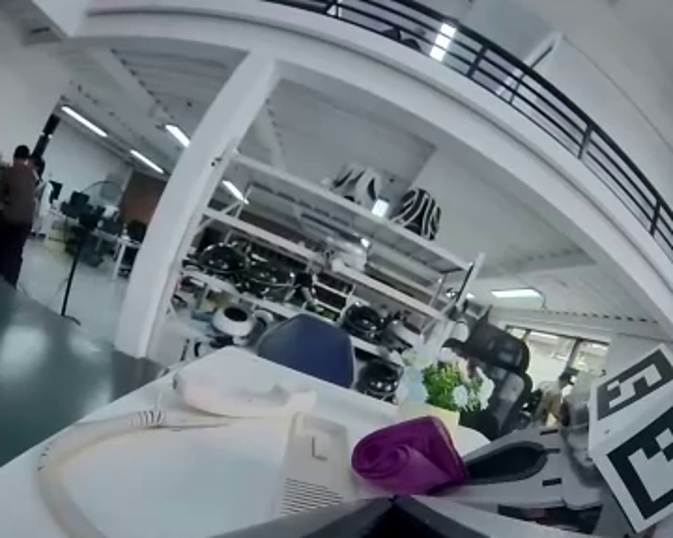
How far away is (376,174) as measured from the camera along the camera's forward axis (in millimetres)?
2198

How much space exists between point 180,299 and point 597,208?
19.525ft

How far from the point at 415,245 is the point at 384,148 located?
1.487 m

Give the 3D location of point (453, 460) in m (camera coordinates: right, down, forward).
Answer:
(0.084, 0.139, 0.163)

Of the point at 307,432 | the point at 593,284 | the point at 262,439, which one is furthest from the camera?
the point at 593,284

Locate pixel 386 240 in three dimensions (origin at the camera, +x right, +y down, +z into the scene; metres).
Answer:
(0.403, -0.249, 2.385)

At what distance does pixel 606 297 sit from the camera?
279.3cm

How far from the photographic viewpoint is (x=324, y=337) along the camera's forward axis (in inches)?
49.88

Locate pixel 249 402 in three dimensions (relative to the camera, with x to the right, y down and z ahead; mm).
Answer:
(-122, 171, 348)

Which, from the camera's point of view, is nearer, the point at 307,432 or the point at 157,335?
the point at 307,432

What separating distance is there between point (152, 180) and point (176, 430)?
22.708ft

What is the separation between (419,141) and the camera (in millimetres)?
2630

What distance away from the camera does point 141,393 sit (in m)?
0.300

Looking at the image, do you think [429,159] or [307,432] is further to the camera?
[429,159]

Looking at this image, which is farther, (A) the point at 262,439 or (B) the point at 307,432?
(A) the point at 262,439

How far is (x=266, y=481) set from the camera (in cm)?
22.3

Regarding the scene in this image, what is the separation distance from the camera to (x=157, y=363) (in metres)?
1.988

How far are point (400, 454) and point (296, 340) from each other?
1086 mm

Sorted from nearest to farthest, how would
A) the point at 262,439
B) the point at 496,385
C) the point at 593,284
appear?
the point at 262,439, the point at 496,385, the point at 593,284

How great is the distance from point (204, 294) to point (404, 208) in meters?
1.845

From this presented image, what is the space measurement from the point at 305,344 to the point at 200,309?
5.371ft

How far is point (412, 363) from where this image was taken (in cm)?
47.6

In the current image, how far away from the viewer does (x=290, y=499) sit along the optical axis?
14.9 centimetres
